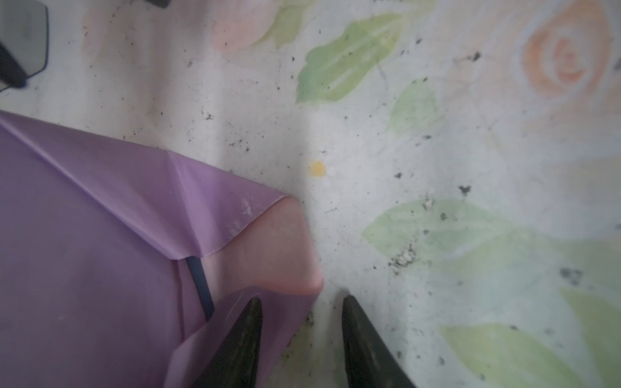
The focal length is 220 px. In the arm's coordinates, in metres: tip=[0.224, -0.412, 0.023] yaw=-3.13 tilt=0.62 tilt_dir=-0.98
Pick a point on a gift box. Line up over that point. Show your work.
Gift box: pixel (201, 285)
Where the gripper would land: (308, 302)
Error right in the image ≈ -0.059 m
Error up in the image ≈ 0.003 m
Image right, in the arm's axes = (cos(yaw), sin(yaw)) = (cos(-3.13), sin(-3.13)) = (-1.000, -0.012)
Image up, in the arm's axes = (-sin(yaw), cos(yaw)) = (0.012, -1.000)
Move = error right × image right + error up × image up = -0.059 × (-1.000, -0.012) + 0.003 × (0.012, -1.000) = (0.059, -0.002) m
New position = tip + move = (0.224, -0.412) + (0.059, -0.002) = (0.283, -0.414) m
Distance to move = √(0.059² + (-0.002)²) = 0.059 m
Lined up already (within 0.02 m)? 0.059 ≥ 0.02, so no
